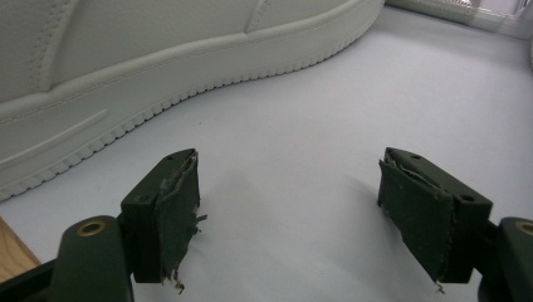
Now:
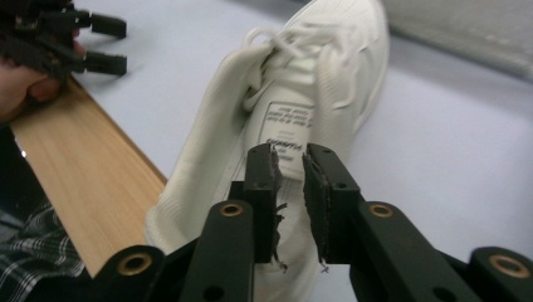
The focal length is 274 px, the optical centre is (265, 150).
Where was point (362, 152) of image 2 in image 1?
[294, 102]
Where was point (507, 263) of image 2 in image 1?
on the gripper
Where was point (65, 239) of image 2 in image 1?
out of view
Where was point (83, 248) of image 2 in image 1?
out of view
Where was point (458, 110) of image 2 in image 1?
[408, 54]
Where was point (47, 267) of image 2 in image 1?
out of view
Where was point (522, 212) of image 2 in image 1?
[516, 161]
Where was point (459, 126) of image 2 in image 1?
[413, 70]
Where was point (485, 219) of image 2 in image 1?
[476, 175]
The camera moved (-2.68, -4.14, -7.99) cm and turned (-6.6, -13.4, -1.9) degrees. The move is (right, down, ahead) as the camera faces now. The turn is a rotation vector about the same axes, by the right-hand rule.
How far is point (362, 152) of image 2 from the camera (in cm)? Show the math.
In image 1: (294, 102)
Lens distortion: small
With the camera's turn undone = (294, 102) rotated by (6.6, 13.4, 1.9) degrees = (366, 67)
Disparity in y = 67 - 152 = -85 px
Pixels from centre = 67 - 150 = -83 px
Depth = (focal length × move down - pixels from centre × move ahead) / disparity = (274 × (-4.14) - (-83) × (-7.99)) / (-85) = (-1134.36 - 663.17) / (-85) = -1797.53 / (-85) = 21.1 cm
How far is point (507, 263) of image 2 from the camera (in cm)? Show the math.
In image 1: it moves with the camera, so can't triangulate
Depth ≈ 5.5 cm
